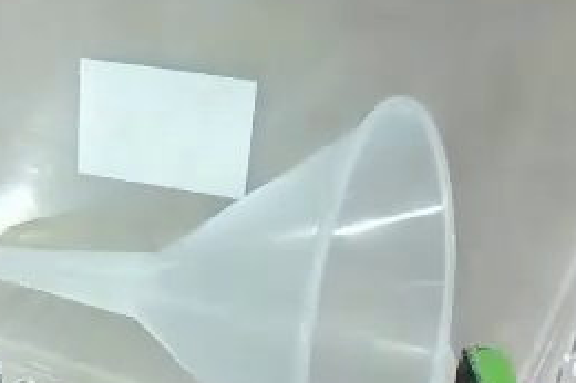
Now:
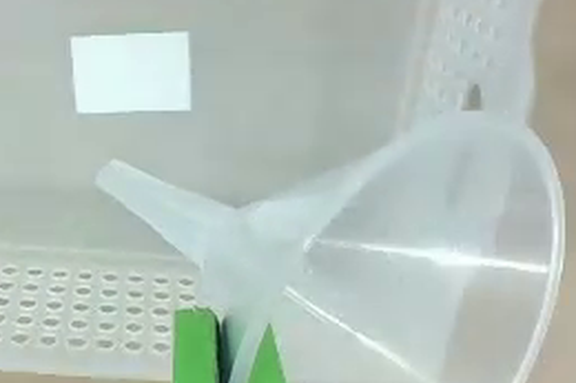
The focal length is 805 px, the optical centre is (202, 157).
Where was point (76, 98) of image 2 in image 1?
[79, 150]
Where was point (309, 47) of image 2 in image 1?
[442, 142]
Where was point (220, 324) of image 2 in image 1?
on the gripper
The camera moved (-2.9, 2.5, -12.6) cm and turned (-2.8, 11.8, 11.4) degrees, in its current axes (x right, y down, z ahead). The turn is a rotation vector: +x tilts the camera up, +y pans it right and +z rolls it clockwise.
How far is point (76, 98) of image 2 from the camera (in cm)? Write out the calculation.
In image 1: (79, 150)
Lens distortion: small
With the camera's turn undone = (79, 150) rotated by (2.8, -11.8, -11.4) degrees = (-101, 152)
Shift in x = -101 - 76 = -177 px
Pixels from centre = -101 - 202 = -303 px
Depth = (focal length * move right - pixels from centre * move ahead) / shift = (805 * (-2.9) - (-303) * (-12.6)) / (-177) = (-2334.5 - 3817.8) / (-177) = -6152.3 / (-177) = 34.8 cm
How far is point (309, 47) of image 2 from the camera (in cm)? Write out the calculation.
In image 1: (442, 142)
Lens distortion: too large to triangulate
Estimated depth ~ 34.5 cm
